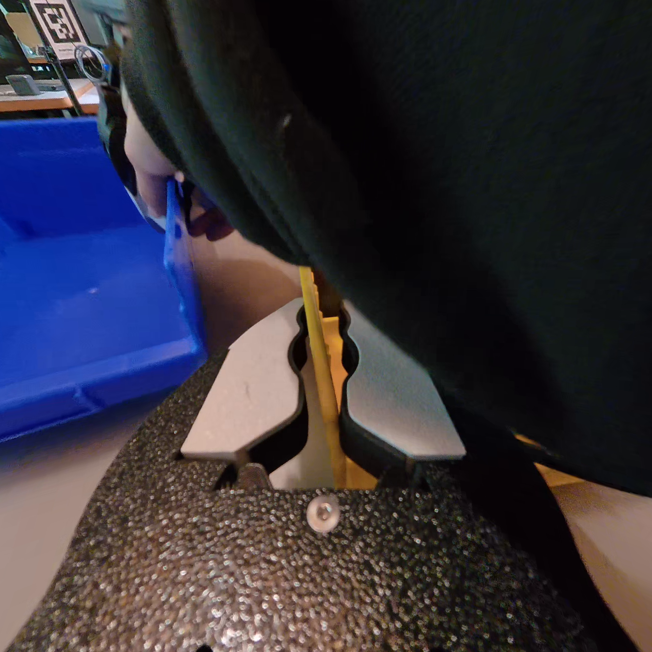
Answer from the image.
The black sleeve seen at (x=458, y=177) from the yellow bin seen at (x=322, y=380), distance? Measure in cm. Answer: 7.9 cm
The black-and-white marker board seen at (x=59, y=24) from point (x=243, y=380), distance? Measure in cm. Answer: 274.6 cm
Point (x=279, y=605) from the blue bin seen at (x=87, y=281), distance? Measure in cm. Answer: 33.7 cm
